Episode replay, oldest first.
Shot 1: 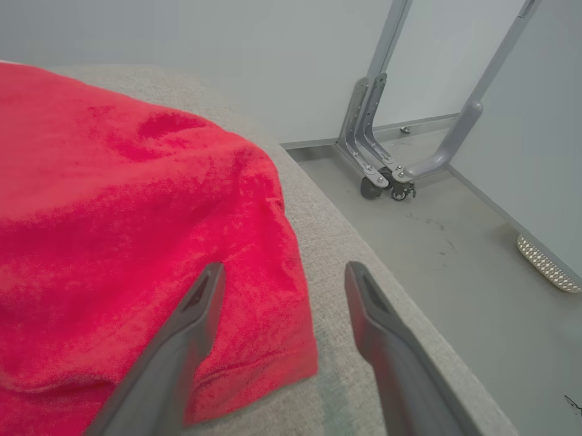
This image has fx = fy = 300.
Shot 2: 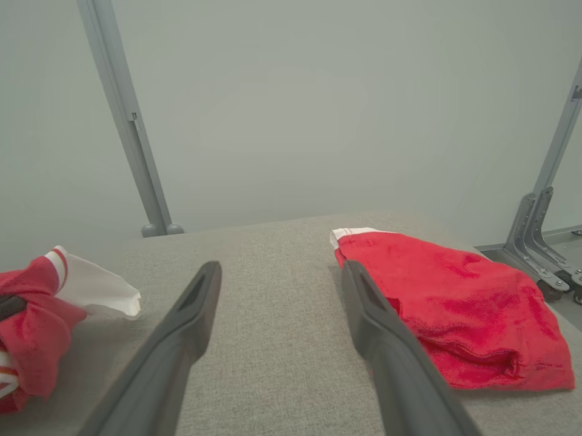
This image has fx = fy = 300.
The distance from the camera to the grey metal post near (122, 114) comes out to sixty-three centimetres.
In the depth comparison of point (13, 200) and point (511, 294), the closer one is point (511, 294).
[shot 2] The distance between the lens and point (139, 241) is forty-two centimetres.
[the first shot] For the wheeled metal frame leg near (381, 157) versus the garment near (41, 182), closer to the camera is the garment.
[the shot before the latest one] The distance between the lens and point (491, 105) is sixty-nine centimetres.
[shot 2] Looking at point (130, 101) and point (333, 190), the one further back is point (333, 190).
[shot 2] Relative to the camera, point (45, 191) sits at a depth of sixty-seven centimetres.
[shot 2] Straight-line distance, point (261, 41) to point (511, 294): fifty-nine centimetres.
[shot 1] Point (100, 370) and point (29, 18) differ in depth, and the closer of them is point (100, 370).
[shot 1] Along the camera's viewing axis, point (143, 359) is six centimetres out.
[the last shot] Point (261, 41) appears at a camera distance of sixty centimetres.
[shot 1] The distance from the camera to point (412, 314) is eighteen centimetres.
